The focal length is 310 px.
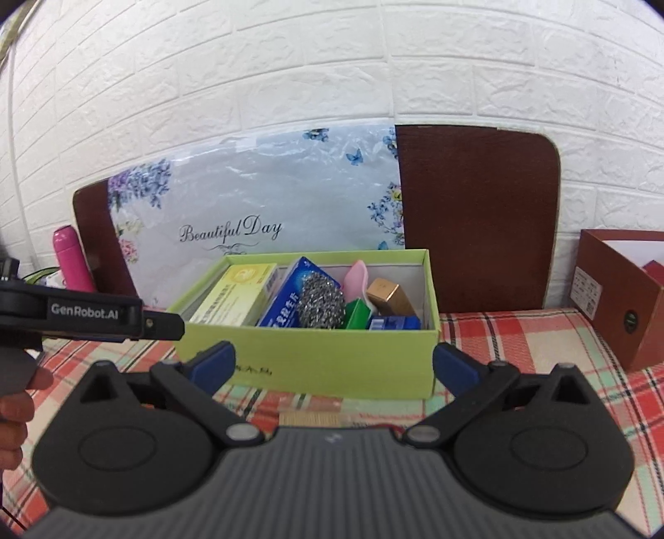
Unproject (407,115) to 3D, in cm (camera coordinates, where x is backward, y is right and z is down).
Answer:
(-33.5, 9.1, -18.6)

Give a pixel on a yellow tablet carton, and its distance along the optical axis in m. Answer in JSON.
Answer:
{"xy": [233, 297], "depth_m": 0.324}

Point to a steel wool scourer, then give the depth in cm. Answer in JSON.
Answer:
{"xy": [322, 303], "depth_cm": 27.7}

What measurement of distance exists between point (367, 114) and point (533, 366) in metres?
0.350

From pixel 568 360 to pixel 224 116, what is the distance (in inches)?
21.00

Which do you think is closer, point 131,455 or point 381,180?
point 131,455

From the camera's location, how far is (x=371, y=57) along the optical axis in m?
0.311

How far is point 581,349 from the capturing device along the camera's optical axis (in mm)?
266

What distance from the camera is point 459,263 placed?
0.372m

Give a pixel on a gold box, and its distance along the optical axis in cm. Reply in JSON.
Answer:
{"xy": [390, 294], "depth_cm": 30.5}

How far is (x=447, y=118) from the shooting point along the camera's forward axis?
0.326 m

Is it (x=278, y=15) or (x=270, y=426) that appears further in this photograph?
(x=278, y=15)

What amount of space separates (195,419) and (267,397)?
259 millimetres

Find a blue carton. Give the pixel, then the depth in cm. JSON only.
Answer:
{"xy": [286, 299], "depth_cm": 30.3}

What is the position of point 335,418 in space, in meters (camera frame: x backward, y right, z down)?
(-0.259, 0.003, 0.138)

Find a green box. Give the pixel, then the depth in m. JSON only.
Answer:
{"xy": [332, 357], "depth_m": 0.260}

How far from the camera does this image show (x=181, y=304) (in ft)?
1.064

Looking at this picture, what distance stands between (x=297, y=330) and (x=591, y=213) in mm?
430

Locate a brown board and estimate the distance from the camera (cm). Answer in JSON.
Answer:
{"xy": [477, 216], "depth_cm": 34.3}

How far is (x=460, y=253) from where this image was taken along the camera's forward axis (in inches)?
14.45

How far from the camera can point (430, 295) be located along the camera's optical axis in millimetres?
277

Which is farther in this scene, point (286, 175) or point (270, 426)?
point (286, 175)

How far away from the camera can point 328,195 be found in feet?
1.212
